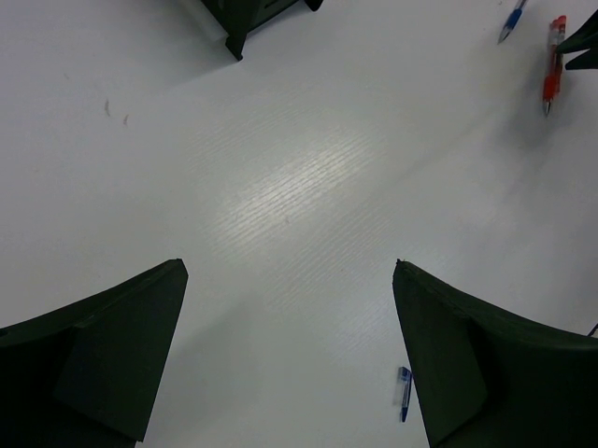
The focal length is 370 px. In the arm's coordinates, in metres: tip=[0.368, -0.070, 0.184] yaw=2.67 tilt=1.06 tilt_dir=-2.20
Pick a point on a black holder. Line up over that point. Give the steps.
Black holder: pixel (239, 18)
Spot straight below the gripper: (240, 280)
Gap right in the picture: about -0.011 m
Gap up in the picture: about 0.208 m
Picture right, in the arm's axes = (cos(yaw), sin(yaw)) = (cos(2.67), sin(2.67)) = (-0.891, 0.454)
Picture up, in the arm's axes = (-sin(yaw), cos(yaw)) = (-0.454, -0.891)
Move = gap right * picture right + gap up * picture up = -0.011 * (-0.891, 0.454) + 0.208 * (-0.454, -0.891) = (-0.085, -0.190) m
New position = tip + move = (0.368, -0.070) + (-0.085, -0.190) = (0.283, -0.260) m
Distance to move = sqrt((-0.085)^2 + (-0.190)^2) = 0.208 m
Lined up already (within 0.02 m)? 0.208 >= 0.02, so no
